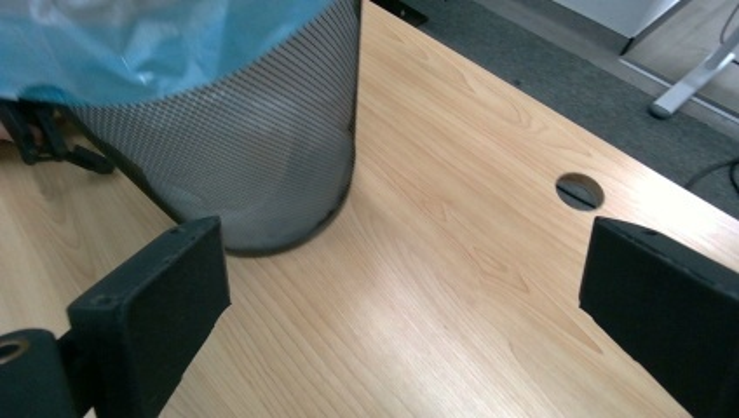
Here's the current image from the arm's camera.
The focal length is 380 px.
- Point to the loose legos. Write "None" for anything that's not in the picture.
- None
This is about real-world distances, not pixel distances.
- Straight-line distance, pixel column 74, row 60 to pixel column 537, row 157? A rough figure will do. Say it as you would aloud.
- forty-one centimetres
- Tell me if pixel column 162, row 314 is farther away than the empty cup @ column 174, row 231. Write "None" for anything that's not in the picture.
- None
